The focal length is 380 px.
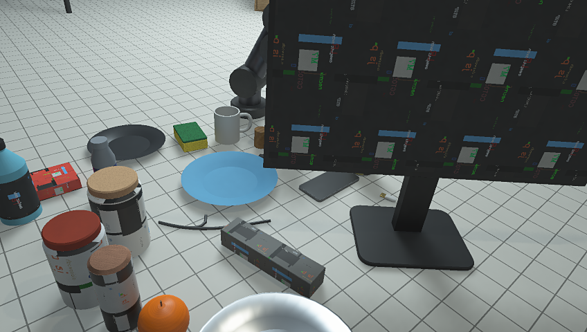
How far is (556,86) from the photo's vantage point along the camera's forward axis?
599mm

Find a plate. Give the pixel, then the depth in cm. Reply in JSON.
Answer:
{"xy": [228, 178], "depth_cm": 89.3}

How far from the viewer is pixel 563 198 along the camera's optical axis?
93.2 cm

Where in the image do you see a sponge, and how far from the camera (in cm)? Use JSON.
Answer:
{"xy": [190, 136], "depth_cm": 98.6}

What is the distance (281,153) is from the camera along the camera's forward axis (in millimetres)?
661

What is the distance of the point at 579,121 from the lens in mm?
631

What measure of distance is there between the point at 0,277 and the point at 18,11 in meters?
1.993

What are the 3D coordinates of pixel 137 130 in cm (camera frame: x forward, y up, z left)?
(103.8, 9.6, 42.2)

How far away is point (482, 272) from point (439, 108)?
1.062 feet

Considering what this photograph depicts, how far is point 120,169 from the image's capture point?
64.0cm

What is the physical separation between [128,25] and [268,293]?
72.13 inches

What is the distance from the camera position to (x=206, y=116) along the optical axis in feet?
3.814

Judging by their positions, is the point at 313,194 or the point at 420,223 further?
the point at 313,194

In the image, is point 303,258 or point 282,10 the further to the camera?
point 303,258

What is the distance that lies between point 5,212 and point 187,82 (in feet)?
2.591

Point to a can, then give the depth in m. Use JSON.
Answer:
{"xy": [115, 287], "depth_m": 0.500}

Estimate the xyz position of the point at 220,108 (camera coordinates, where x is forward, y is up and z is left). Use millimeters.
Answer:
(1034, 155, 196)

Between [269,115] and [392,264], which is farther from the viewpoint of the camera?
[392,264]

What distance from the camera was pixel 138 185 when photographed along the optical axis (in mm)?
636

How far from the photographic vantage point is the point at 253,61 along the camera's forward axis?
3.567ft
